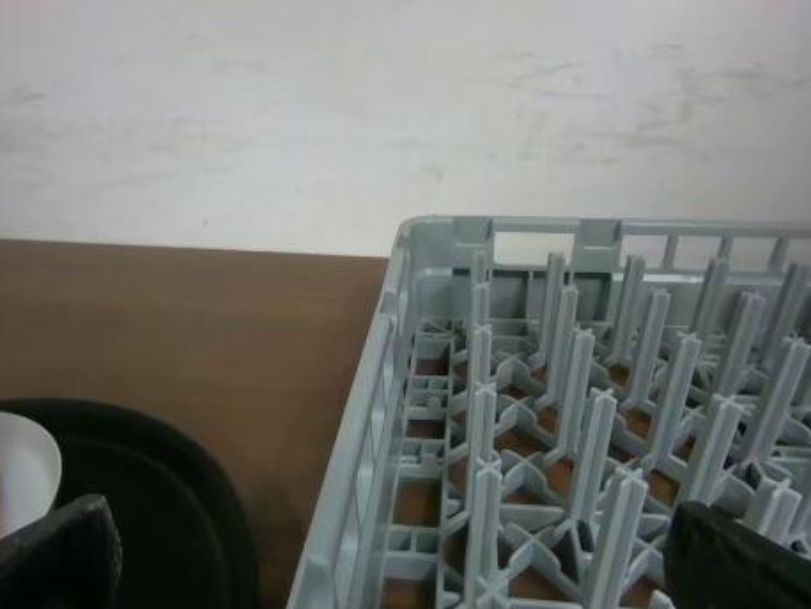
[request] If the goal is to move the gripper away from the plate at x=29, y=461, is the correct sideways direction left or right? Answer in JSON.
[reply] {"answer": "right"}
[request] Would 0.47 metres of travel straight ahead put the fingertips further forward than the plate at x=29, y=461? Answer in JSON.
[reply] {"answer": true}
